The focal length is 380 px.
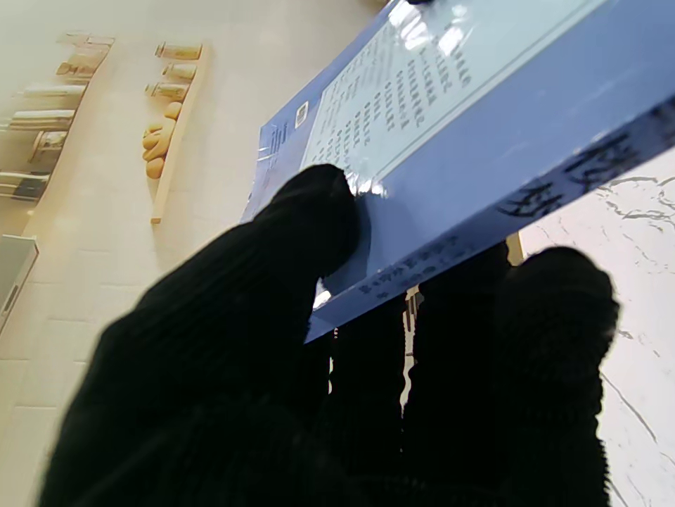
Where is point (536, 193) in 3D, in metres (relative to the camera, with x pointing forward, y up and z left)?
(0.072, 0.012, -0.039)

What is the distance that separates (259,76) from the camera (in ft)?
2.722

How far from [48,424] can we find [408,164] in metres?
0.598

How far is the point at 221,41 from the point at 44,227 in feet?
1.737

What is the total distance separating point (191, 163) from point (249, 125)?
13.2cm

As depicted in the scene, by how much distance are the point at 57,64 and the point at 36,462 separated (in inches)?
29.93

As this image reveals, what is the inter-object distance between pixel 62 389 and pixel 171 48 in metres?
0.710

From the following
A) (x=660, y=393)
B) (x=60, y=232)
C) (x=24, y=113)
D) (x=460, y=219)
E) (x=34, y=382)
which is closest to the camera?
(x=460, y=219)

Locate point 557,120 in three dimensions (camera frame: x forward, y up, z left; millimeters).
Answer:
(71, 25, -42)

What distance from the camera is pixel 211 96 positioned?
79.6cm

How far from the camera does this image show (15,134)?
0.738m

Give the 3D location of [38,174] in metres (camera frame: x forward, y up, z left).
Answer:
(0.694, 0.134, 0.506)

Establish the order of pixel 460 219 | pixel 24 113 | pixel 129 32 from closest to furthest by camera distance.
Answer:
pixel 460 219 → pixel 24 113 → pixel 129 32

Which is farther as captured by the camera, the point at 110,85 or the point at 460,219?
the point at 110,85

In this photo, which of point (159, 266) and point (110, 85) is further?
point (110, 85)

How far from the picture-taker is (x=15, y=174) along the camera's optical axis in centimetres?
69.5

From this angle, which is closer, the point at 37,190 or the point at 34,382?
the point at 34,382

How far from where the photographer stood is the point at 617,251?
279 millimetres

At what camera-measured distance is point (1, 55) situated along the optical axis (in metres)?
0.844

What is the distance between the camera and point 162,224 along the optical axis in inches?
25.44

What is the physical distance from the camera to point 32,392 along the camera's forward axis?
51.7 cm

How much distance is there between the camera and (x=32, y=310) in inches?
22.56

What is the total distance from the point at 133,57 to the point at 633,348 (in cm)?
99.3
